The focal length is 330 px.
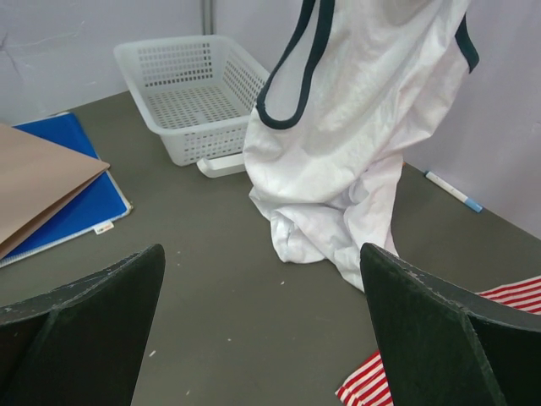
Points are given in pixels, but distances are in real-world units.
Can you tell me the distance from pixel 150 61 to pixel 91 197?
0.365 meters

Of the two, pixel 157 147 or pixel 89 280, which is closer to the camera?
pixel 89 280

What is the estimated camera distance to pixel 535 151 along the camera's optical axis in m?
0.526

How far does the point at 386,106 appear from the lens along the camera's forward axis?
0.411 meters

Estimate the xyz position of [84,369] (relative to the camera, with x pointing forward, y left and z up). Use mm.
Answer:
(83, 47, -42)

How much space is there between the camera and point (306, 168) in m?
0.477

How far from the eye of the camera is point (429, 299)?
0.087 metres

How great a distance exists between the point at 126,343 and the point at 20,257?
444 mm

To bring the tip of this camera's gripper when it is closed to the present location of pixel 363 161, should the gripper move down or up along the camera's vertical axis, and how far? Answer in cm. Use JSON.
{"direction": "up", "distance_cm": 7.9}

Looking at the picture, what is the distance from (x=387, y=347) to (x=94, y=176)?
0.561m

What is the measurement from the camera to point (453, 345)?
0.075 metres

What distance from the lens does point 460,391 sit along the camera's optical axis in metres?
0.074

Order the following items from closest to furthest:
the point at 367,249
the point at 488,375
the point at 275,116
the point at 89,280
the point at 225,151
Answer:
1. the point at 488,375
2. the point at 89,280
3. the point at 367,249
4. the point at 275,116
5. the point at 225,151

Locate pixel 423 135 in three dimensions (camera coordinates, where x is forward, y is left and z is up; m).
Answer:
(0.434, -0.202, 0.092)

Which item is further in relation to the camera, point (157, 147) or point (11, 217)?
point (157, 147)

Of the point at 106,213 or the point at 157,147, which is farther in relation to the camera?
the point at 157,147

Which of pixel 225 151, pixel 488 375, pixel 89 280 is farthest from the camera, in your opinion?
pixel 225 151

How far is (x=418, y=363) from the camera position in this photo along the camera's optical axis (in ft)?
0.304

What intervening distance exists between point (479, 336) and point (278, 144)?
0.396 m

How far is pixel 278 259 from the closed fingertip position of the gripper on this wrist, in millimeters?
347

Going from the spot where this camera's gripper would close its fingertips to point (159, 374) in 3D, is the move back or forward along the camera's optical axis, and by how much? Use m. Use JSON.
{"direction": "forward", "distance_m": 0.220}

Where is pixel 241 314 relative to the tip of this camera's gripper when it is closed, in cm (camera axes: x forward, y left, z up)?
(27.8, 3.4, -12.0)

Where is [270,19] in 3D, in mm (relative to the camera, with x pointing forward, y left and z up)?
(760, -1, 430)

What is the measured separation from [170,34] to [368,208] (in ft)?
2.281

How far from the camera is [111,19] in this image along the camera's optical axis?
0.718m

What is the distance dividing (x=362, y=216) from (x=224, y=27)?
689mm

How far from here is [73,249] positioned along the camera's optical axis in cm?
46.5
